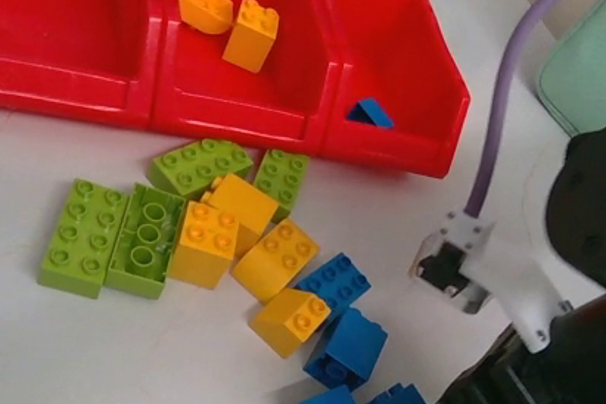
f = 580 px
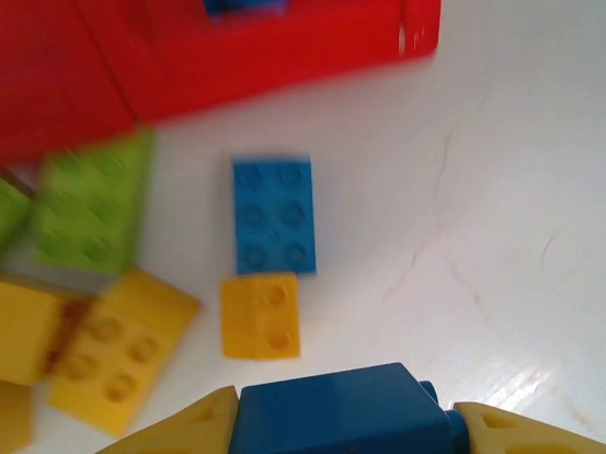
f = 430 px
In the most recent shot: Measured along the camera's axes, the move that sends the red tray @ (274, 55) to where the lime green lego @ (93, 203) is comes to 7.2 centimetres to the left, 5.3 centimetres down and 0.8 centimetres forward.
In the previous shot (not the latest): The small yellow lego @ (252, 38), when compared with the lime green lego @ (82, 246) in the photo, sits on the right.
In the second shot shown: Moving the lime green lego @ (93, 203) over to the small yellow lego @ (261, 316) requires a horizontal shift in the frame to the right.
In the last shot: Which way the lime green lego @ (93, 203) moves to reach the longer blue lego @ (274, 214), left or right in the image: right.
